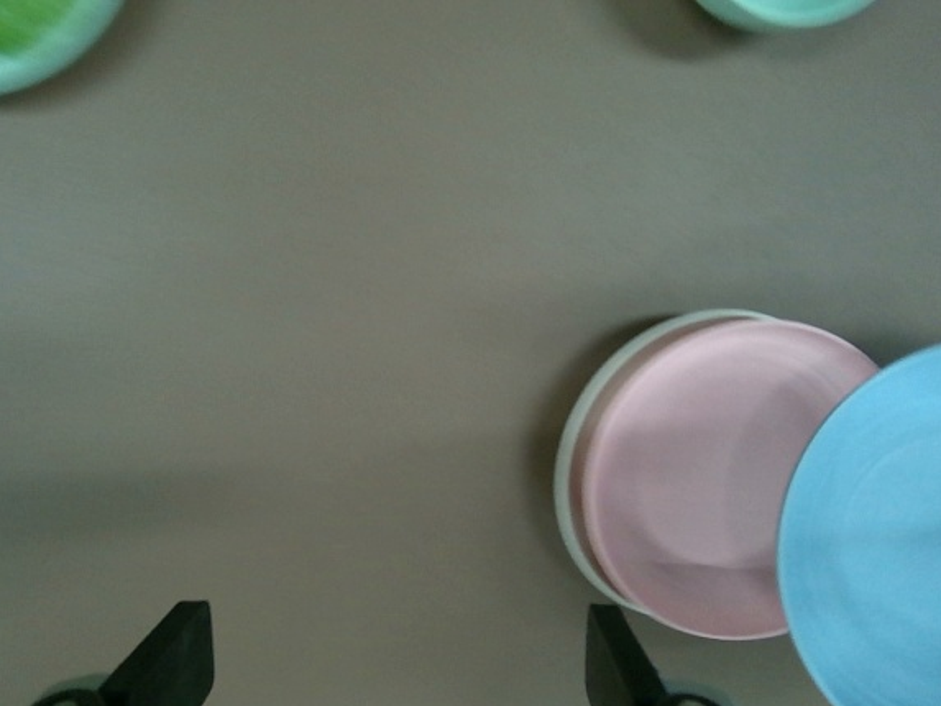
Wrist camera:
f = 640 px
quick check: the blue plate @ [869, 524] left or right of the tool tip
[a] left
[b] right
[b]
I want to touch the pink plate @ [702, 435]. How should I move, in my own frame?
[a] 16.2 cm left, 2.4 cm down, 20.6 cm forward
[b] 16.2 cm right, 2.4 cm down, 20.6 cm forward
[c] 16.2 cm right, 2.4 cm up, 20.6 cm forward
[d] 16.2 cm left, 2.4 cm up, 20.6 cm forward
[c]
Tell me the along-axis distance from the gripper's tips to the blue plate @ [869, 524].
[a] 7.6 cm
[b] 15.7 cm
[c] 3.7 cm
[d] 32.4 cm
[b]
